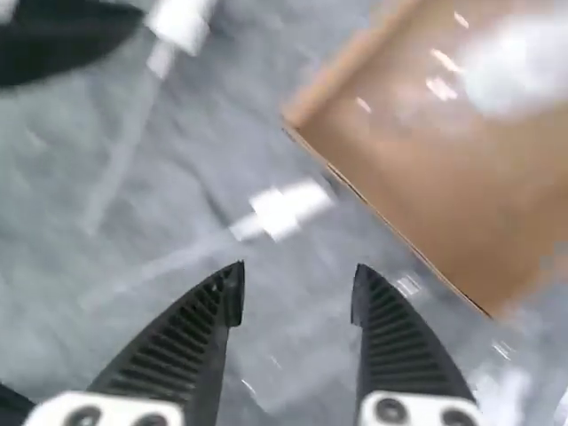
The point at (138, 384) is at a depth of 79 millimeters.
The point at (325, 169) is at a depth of 270 millimeters.
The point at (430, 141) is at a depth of 269 millimeters.
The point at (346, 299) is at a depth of 277 millimeters.
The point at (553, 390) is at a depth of 274 millimeters.
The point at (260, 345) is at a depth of 284 millimeters.
